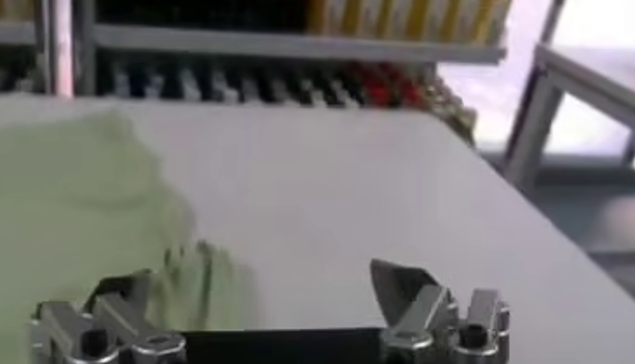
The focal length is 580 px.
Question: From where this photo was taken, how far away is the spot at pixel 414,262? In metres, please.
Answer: 0.458 m

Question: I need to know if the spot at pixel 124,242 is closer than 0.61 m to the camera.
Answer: yes

